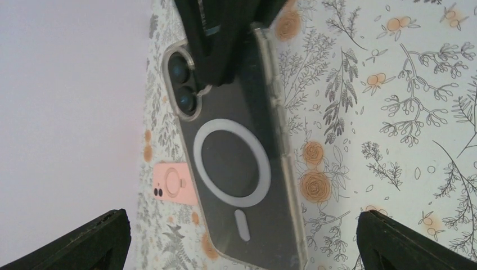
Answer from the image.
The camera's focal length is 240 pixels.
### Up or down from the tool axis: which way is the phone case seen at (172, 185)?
down

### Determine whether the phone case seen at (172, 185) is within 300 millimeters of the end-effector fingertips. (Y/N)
N

